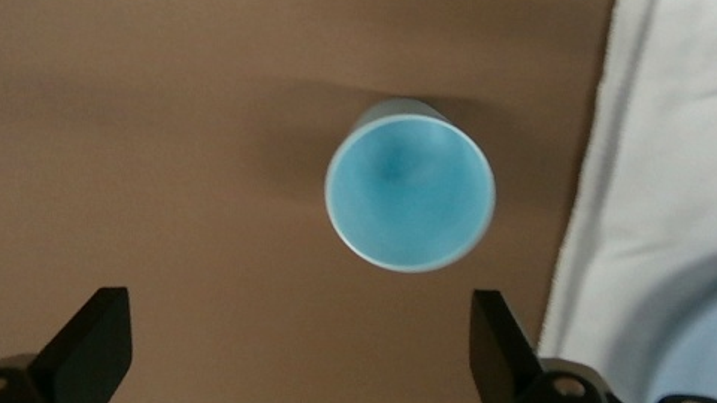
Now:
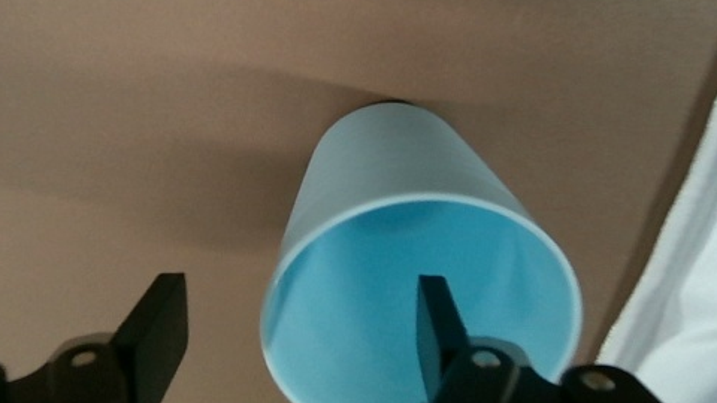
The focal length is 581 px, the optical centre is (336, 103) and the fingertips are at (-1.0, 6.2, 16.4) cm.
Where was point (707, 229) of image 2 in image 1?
[611, 175]
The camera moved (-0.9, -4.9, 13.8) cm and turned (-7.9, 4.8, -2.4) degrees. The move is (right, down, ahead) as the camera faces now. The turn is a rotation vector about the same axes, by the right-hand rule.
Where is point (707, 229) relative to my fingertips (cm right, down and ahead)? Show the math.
In image 1: (611, 175)
Lens distortion: small
With the camera's turn undone = (611, 175) rotated by (7.9, -4.8, 2.4) degrees = (550, 103)
Shift in x = 550 - 707 = -157 px
Pixels from centre = 550 - 336 = 214 px
Depth = (focal length × move right - pixels from centre × move ahead) / shift = (581 × (-0.9) - 214 × 13.8) / (-157) = (-522.9 - 2953.2) / (-157) = -3476.1 / (-157) = 22.1 cm
Right of the camera ≈ 14.3 cm
Down from the camera ≈ 4.8 cm
Offset = (right, down, depth) - fingertips = (14.3, 4.8, 22.1) - (-1.0, 6.2, 16.4) = (15.3, -1.4, 5.7) cm
Between the fingers? no
